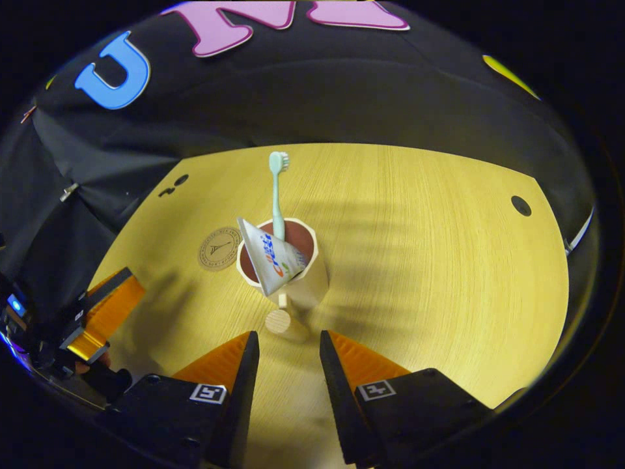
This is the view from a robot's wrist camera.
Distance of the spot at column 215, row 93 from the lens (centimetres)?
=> 30.6 cm
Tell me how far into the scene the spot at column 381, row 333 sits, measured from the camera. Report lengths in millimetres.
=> 193 mm
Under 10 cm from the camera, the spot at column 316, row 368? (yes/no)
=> no
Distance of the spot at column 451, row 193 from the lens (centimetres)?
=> 29.0 cm
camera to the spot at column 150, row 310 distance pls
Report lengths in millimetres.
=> 259 mm
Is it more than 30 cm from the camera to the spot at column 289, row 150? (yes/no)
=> yes
